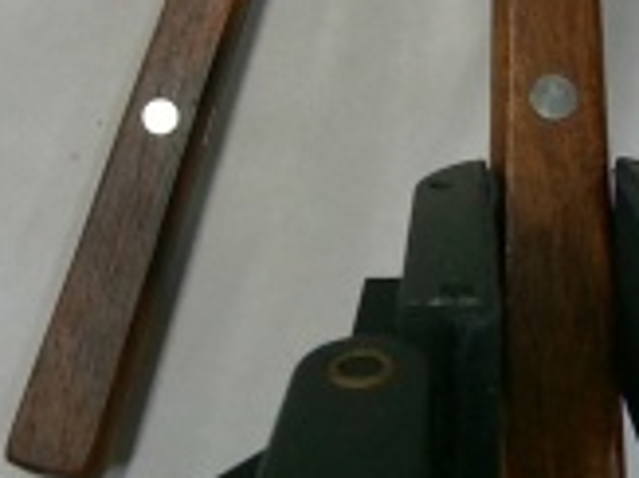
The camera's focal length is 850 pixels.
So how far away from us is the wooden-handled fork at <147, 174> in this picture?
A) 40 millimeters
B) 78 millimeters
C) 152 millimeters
C) 152 millimeters
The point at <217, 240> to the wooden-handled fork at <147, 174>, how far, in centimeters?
1.8 centimeters
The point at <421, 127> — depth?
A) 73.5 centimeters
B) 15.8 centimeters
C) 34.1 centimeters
B) 15.8 centimeters
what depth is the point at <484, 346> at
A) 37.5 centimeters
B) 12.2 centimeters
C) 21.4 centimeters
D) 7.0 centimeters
D) 7.0 centimeters
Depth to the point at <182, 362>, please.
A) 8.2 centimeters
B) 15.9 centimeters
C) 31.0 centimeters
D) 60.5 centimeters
B) 15.9 centimeters
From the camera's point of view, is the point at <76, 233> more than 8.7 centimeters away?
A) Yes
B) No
A) Yes
